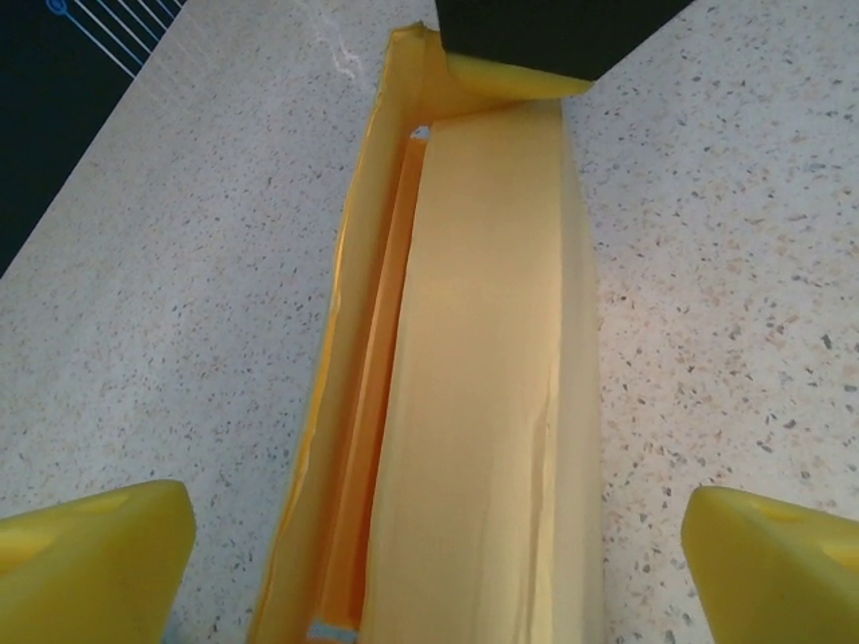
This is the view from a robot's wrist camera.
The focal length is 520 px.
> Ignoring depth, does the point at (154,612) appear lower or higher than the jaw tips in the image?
lower
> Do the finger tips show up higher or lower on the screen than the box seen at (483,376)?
lower
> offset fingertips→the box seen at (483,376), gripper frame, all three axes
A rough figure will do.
10mm to the right / 11mm up / 28mm forward
